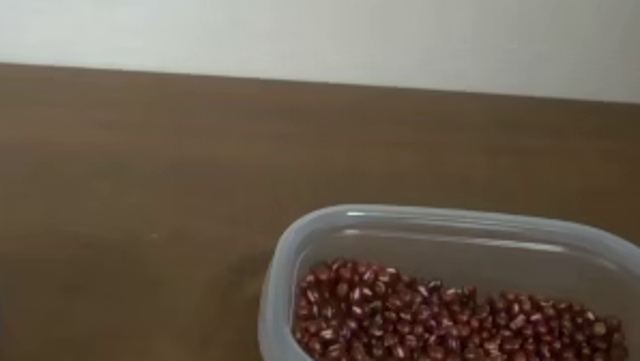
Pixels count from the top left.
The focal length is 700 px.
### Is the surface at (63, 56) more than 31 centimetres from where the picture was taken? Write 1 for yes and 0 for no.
1

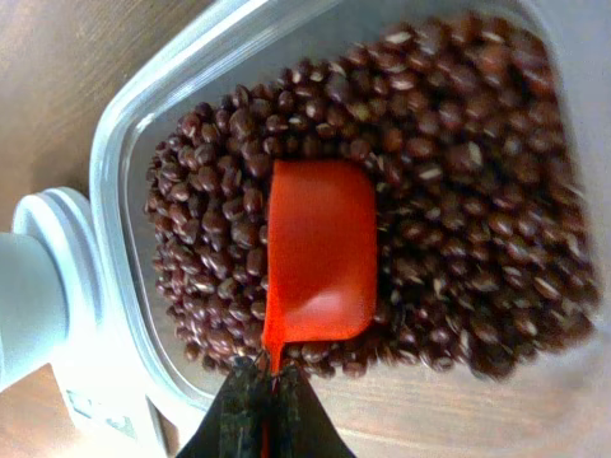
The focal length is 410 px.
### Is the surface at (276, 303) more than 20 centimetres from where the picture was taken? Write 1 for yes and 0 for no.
0

